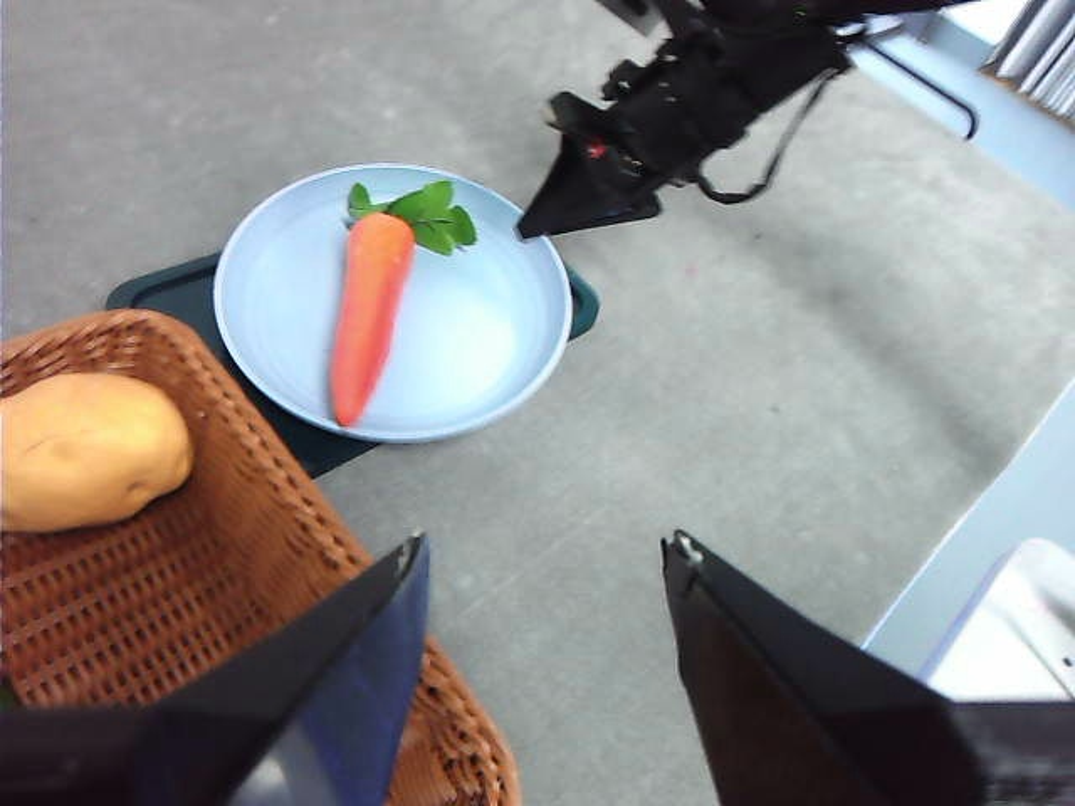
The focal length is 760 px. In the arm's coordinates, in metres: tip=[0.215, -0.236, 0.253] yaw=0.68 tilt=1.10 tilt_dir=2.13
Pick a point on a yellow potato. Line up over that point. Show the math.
Yellow potato: at (94, 440)
Going straight down, the gripper lands: below the image
Error right in the image ≈ -0.152 m
Error up in the image ≈ 0.128 m
Image right, in the arm's axes = (cos(yaw), sin(yaw)) = (cos(0.68), sin(0.68)) = (0.778, 0.629)
Image up, in the arm's axes = (-sin(yaw), cos(yaw)) = (-0.629, 0.778)
Move = error right × image right + error up × image up = -0.152 × (0.778, 0.629) + 0.128 × (-0.629, 0.778) = (-0.199, 0.004) m
Target = tip + move = (0.215, -0.236) + (-0.199, 0.004) = (0.016, -0.232) m
Distance to move = √((-0.199)² + 0.004²) = 0.199 m
Lined up before the move (within 0.02 m)? 0.199 ≥ 0.02, so no
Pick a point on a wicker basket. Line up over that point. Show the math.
Wicker basket: at (121, 612)
Going straight down, the gripper lands: below the image
Error right in the image ≈ -0.136 m
Error up in the image ≈ 0.082 m
Image right, in the arm's axes = (cos(yaw), sin(yaw)) = (cos(0.68), sin(0.68)) = (0.778, 0.629)
Image up, in the arm's axes = (-sin(yaw), cos(yaw)) = (-0.629, 0.778)
Move = error right × image right + error up × image up = -0.136 × (0.778, 0.629) + 0.082 × (-0.629, 0.778) = (-0.157, -0.022) m
Target = tip + move = (0.215, -0.236) + (-0.157, -0.022) = (0.058, -0.258) m
Distance to move = √((-0.157)² + (-0.022)²) = 0.159 m
Lined up before the move (within 0.02 m)? 0.159 ≥ 0.02, so no
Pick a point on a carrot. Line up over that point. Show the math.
Carrot: at (382, 239)
Going straight down, the gripper lands: below the image
Error right in the image ≈ -0.064 m
Error up in the image ≈ 0.331 m
Image right, in the arm's axes = (cos(yaw), sin(yaw)) = (cos(0.68), sin(0.68)) = (0.778, 0.629)
Image up, in the arm's axes = (-sin(yaw), cos(yaw)) = (-0.629, 0.778)
Move = error right × image right + error up × image up = -0.064 × (0.778, 0.629) + 0.331 × (-0.629, 0.778) = (-0.258, 0.217) m
Target = tip + move = (0.215, -0.236) + (-0.258, 0.217) = (-0.043, -0.019) m
Distance to move = √((-0.258)² + 0.217²) = 0.337 m
Lined up before the move (within 0.02 m)? 0.337 ≥ 0.02, so no
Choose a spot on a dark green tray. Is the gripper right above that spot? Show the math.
Dark green tray: at (177, 293)
Going straight down, the gripper lands: below the image
Error right in the image ≈ -0.174 m
Error up in the image ≈ 0.282 m
Image right, in the arm's axes = (cos(yaw), sin(yaw)) = (cos(0.68), sin(0.68)) = (0.778, 0.629)
Image up, in the arm's axes = (-sin(yaw), cos(yaw)) = (-0.629, 0.778)
Move = error right × image right + error up × image up = -0.174 × (0.778, 0.629) + 0.282 × (-0.629, 0.778) = (-0.313, 0.110) m
Target = tip + move = (0.215, -0.236) + (-0.313, 0.110) = (-0.098, -0.126) m
Distance to move = √((-0.313)² + 0.110²) = 0.332 m
Lined up (within 0.02 m)? 0.332 ≥ 0.02, so no
